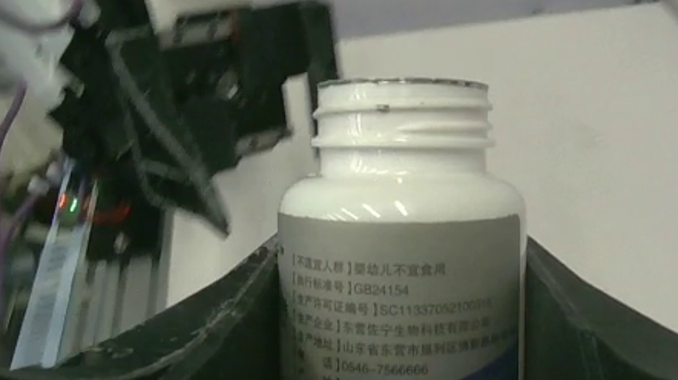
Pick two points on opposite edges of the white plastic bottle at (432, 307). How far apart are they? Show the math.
Physical span ≈ 4.5 cm
Edge pixels: (283, 307), (522, 307)
Apparent span = 522 - 283 = 239 px
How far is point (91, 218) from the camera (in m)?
0.599
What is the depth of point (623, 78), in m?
0.778
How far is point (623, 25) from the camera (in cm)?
87.1
